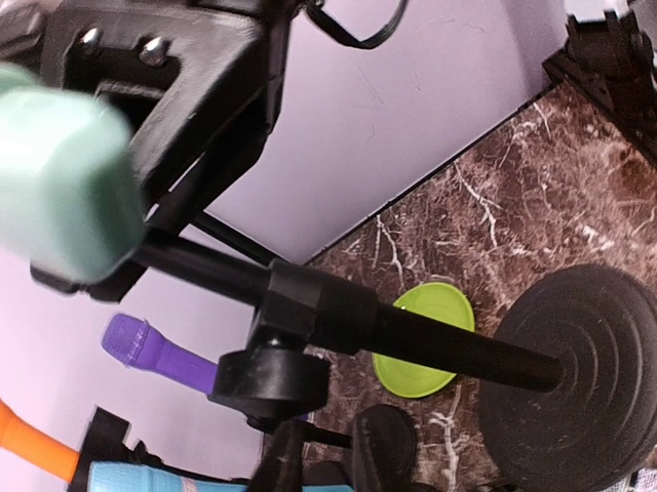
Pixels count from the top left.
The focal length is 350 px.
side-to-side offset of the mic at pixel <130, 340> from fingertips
16.8 centimetres left

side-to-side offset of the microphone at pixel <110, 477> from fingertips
13.2 centimetres left

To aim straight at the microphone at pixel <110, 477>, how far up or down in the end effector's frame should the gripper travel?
10.7 centimetres down

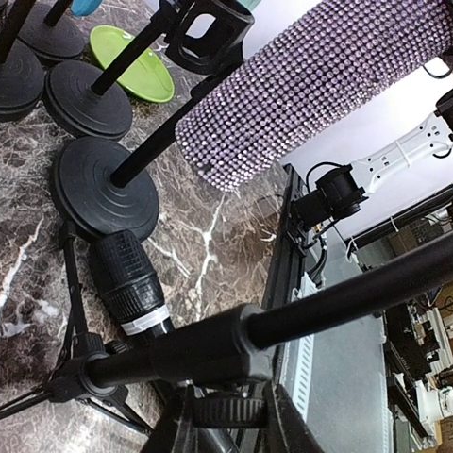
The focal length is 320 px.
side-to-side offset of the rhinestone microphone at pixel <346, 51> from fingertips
3.5 centimetres right

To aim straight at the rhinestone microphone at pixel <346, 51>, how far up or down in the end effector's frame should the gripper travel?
10.2 centimetres up

